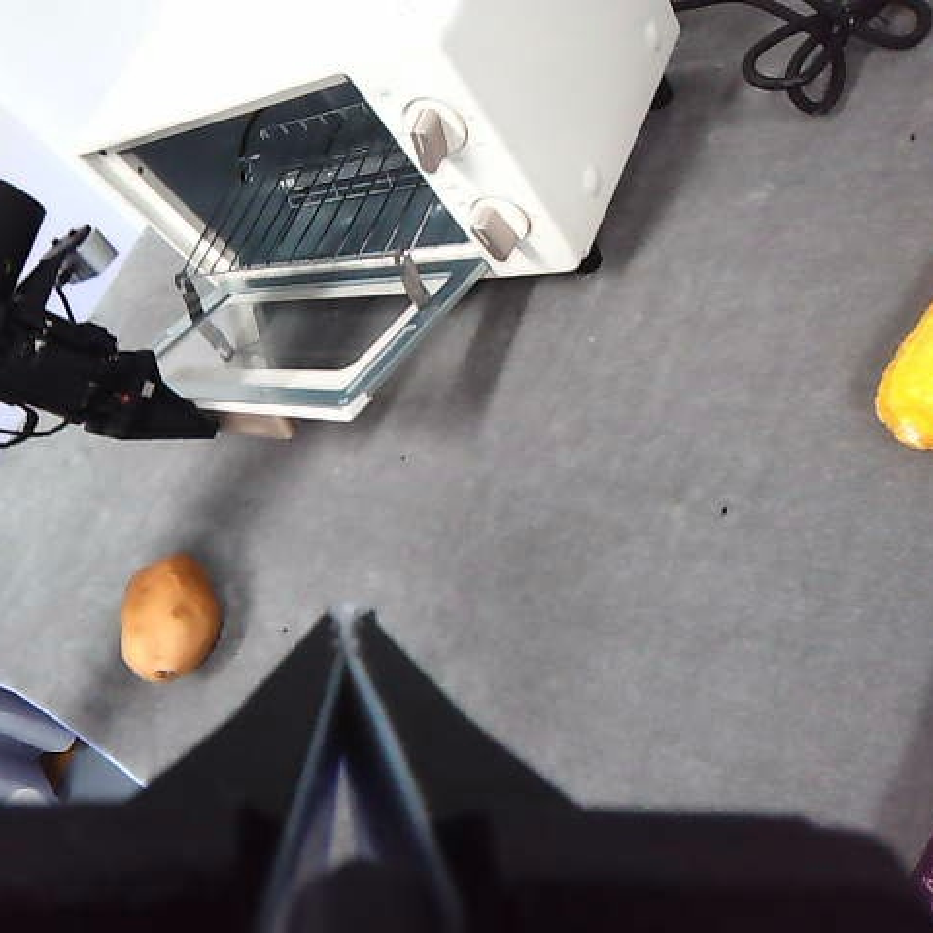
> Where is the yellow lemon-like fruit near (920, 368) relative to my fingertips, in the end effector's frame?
Right: 9.3 in, then down: 0.9 in, then forward: 9.5 in.
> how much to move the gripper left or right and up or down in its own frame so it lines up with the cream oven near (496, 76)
Right: 3.0 in, then up: 3.7 in.
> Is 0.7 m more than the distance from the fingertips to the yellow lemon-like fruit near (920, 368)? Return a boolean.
true
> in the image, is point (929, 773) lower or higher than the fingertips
Lower.
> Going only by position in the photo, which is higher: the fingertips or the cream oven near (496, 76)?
The cream oven near (496, 76).
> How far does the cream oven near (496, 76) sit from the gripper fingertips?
About 15.9 in.
